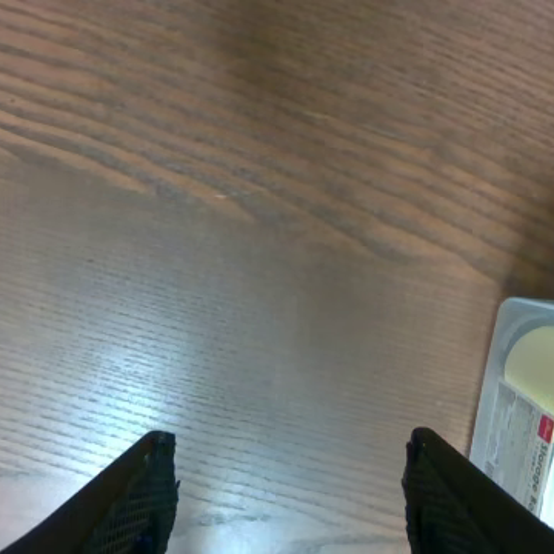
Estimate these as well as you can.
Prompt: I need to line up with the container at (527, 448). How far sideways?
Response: right 13.2 cm

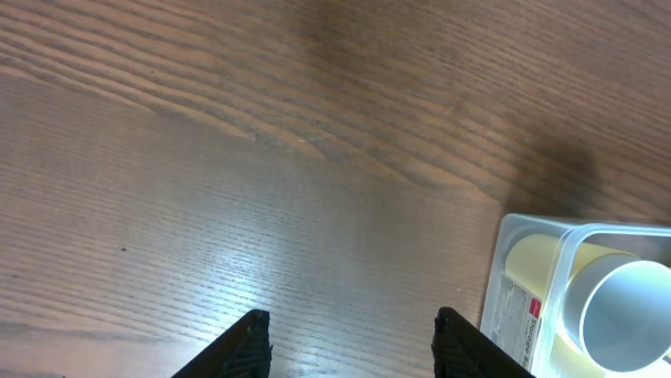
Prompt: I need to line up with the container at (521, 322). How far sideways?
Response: right 13.0 cm

